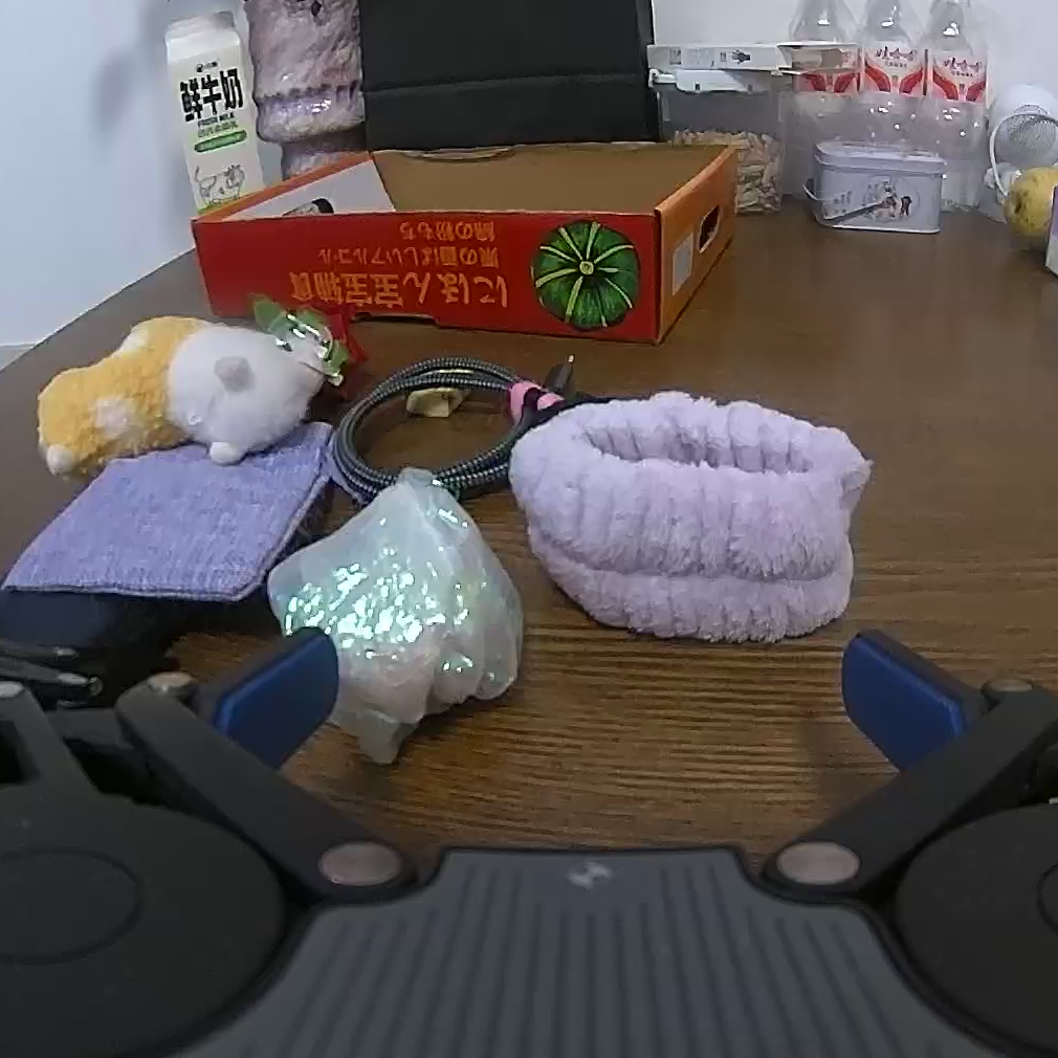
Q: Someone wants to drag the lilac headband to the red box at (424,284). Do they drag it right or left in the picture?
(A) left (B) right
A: (A)
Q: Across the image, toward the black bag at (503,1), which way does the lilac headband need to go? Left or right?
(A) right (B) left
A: (B)
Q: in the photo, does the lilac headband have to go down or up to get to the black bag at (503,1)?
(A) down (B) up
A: (B)
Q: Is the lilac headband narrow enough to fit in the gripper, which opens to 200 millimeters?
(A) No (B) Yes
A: (B)
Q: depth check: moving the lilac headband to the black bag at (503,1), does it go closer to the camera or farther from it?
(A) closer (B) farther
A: (B)
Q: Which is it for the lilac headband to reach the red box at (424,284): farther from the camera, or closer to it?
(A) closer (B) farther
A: (B)
